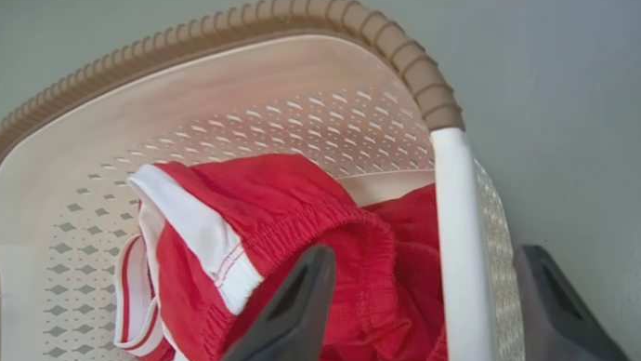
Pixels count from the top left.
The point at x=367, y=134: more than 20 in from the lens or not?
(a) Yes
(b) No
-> b
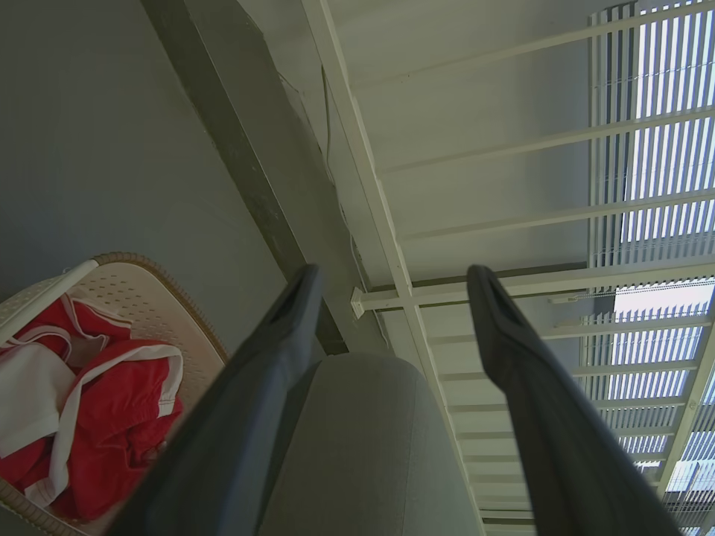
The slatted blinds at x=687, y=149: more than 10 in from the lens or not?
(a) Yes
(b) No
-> a
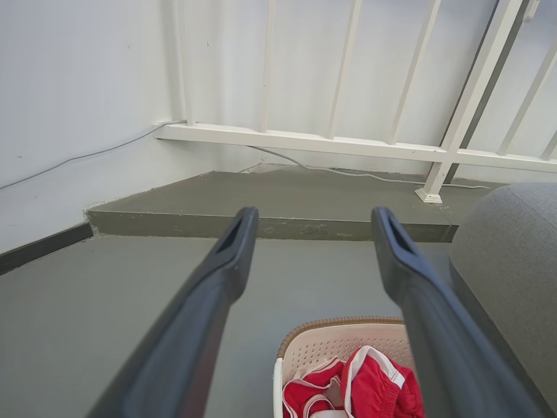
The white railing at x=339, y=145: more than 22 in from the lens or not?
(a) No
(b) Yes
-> b
